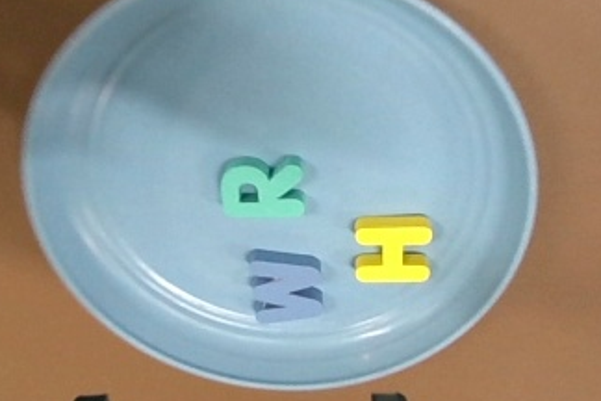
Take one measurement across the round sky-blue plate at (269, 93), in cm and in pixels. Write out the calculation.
Actual size ~ 19.2 cm
Edges: (23, 172), (535, 172)
Size in the image = 535 - 23 = 512 px
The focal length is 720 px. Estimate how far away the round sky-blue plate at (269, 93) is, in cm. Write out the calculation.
Depth = focal length * actual size / size in the image = 720 * 19.2 / 512 = 27.0 cm
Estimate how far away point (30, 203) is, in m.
0.281
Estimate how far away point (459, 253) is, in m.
0.302
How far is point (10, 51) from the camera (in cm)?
27.8
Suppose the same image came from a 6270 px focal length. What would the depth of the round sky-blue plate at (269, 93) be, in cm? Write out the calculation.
Depth = focal length * actual size / size in the image = 6270 * 19.2 / 512 = 235.1 cm
